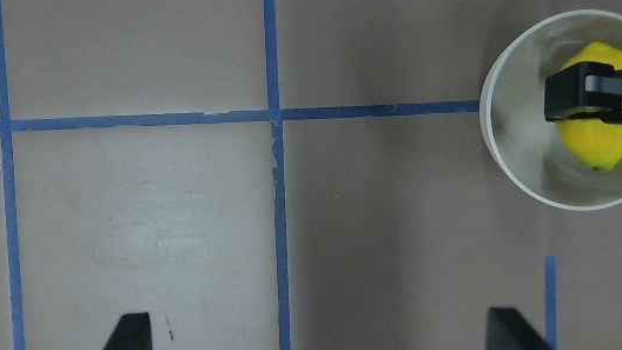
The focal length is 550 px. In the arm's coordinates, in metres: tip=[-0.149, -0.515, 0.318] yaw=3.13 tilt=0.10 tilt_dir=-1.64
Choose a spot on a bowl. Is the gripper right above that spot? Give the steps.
Bowl: at (524, 144)
Going straight down, the gripper lands at: (288, 185)
Gap right in the picture ≈ 0.208 m
Gap up in the picture ≈ 0.032 m
Picture right, in the arm's axes = (cos(yaw), sin(yaw)) = (cos(3.13), sin(3.13)) = (-1.000, 0.012)
Picture up, in the arm's axes = (-sin(yaw), cos(yaw)) = (-0.012, -1.000)
Move = gap right × picture right + gap up × picture up = 0.208 × (-1.000, 0.012) + 0.032 × (-0.012, -1.000) = (-0.208, -0.030) m
Target = tip + move = (-0.149, -0.515) + (-0.208, -0.030) = (-0.357, -0.545) m
Distance to move = √((-0.208)² + (-0.030)²) = 0.210 m
Lined up (within 0.02 m)? 0.210 ≥ 0.02, so no
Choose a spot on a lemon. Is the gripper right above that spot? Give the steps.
Lemon: at (601, 144)
Going straight down, the gripper lands at: (288, 185)
Gap right in the picture ≈ 0.238 m
Gap up in the picture ≈ 0.035 m
Picture right, in the arm's axes = (cos(yaw), sin(yaw)) = (cos(3.13), sin(3.13)) = (-1.000, 0.012)
Picture up, in the arm's axes = (-sin(yaw), cos(yaw)) = (-0.012, -1.000)
Move = gap right × picture right + gap up × picture up = 0.238 × (-1.000, 0.012) + 0.035 × (-0.012, -1.000) = (-0.238, -0.032) m
Target = tip + move = (-0.149, -0.515) + (-0.238, -0.032) = (-0.387, -0.547) m
Distance to move = √((-0.238)² + (-0.032)²) = 0.240 m
Lined up (within 0.02 m)? 0.240 ≥ 0.02, so no
